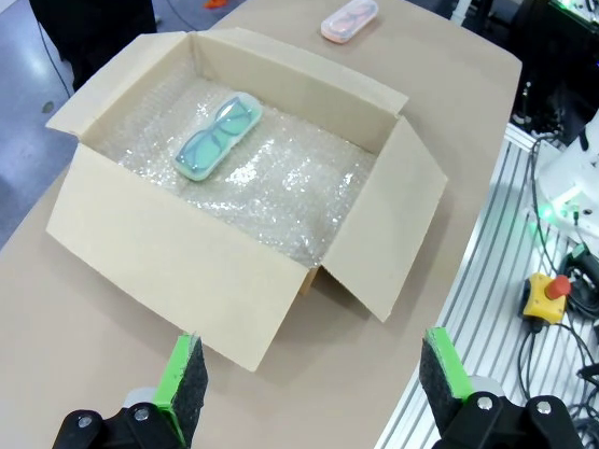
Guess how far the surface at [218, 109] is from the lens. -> 22.4in
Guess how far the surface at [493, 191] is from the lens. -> 30.5in
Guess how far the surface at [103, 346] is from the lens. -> 17.1in
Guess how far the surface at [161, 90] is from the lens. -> 22.0in
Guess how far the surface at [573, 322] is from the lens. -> 25.7in
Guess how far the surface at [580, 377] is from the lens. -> 22.0in
